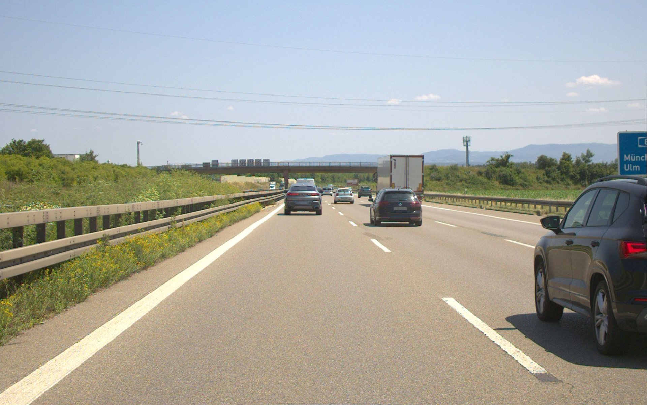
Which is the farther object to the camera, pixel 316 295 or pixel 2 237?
pixel 316 295

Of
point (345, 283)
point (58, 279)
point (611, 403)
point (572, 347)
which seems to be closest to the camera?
point (611, 403)

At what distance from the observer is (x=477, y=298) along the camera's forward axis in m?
15.5

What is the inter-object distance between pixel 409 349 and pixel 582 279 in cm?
205

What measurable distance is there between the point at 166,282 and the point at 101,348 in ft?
23.2

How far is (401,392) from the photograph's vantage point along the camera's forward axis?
8464 millimetres

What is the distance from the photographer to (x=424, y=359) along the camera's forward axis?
1009 centimetres

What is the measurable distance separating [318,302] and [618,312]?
222 inches

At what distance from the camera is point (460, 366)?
971cm

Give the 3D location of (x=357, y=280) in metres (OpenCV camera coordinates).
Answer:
(0.56, 1.30, 18.30)

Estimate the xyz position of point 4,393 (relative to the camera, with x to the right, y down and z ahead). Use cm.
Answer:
(-226, 138, 823)

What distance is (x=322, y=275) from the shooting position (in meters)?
19.1

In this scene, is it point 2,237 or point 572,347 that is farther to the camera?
point 2,237

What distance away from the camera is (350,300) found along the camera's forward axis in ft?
51.5

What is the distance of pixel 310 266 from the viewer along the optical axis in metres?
21.4

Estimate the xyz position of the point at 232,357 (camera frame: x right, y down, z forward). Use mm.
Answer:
(-771, 1376, 10045)

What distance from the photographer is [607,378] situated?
9.14 metres

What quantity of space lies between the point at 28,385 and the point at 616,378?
4.56 m

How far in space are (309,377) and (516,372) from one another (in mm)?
1712

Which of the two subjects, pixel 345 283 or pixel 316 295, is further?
pixel 345 283

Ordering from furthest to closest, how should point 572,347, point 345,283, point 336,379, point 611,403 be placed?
point 345,283, point 572,347, point 336,379, point 611,403

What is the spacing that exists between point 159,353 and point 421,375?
247cm

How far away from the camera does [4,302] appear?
36.8 ft
